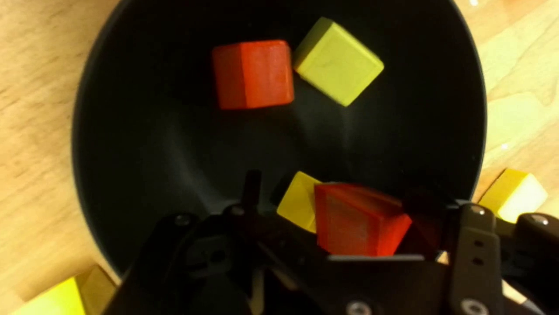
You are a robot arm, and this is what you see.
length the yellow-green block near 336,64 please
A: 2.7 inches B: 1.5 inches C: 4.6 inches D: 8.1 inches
B
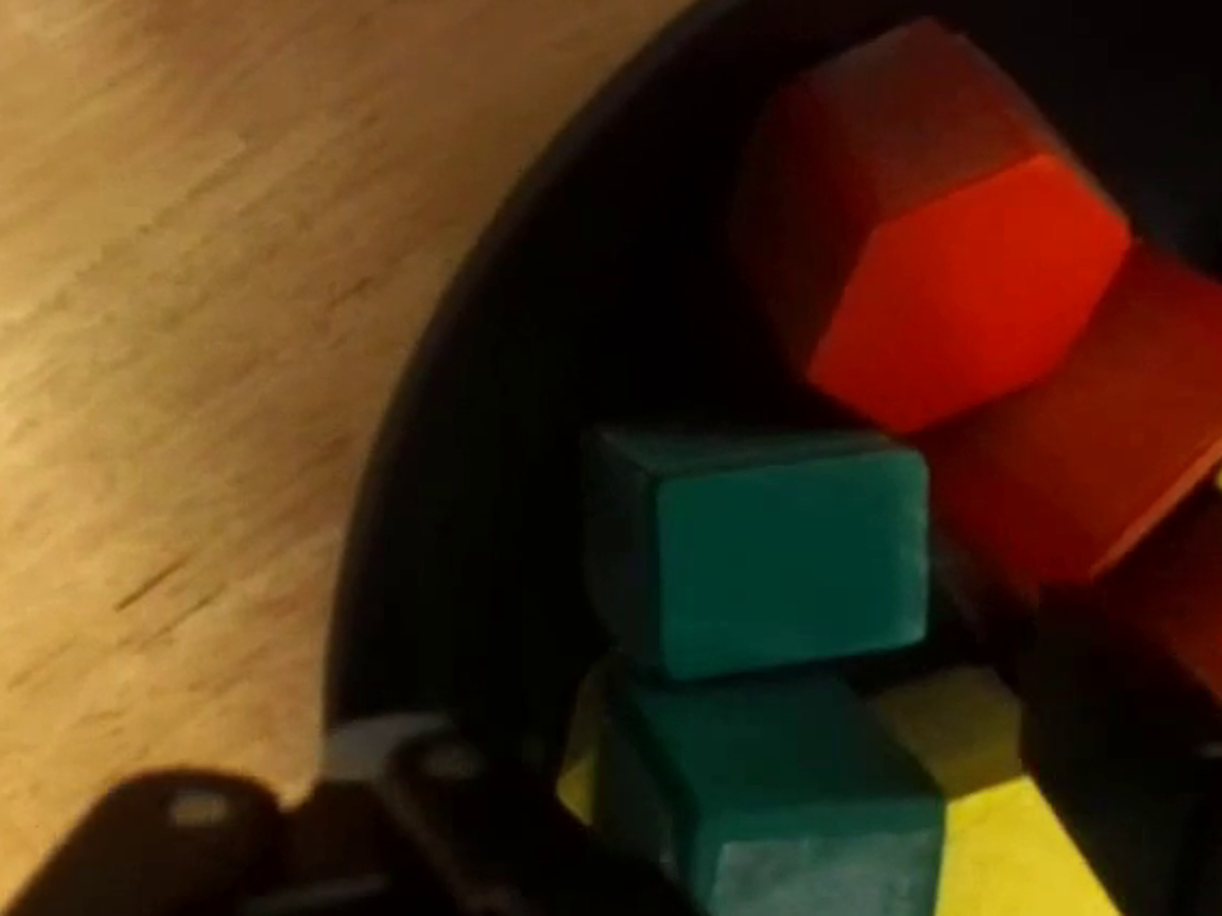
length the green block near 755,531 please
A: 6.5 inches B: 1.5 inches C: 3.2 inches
B
